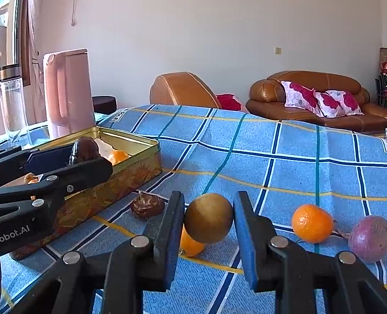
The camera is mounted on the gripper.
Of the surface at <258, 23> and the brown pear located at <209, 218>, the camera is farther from the surface at <258, 23>.
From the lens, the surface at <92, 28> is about 2.06 m away.
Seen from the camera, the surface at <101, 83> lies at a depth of 2.35 m.
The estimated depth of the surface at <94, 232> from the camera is 0.24 m.
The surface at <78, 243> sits 0.22 m from the camera.
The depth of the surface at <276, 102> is 2.36 m.
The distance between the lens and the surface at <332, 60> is 2.74 m.
